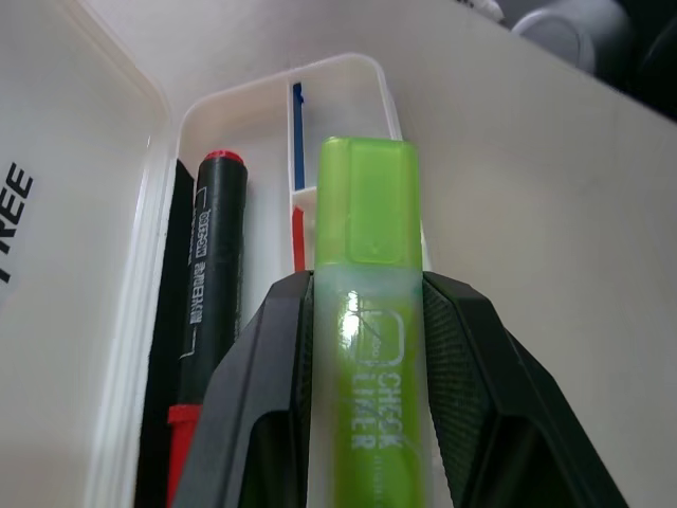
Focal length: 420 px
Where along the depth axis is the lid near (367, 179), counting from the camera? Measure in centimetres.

9.7

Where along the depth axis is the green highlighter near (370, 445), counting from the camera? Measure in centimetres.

7.5

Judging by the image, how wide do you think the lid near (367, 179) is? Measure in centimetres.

2.4

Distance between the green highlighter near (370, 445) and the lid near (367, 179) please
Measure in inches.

2.2

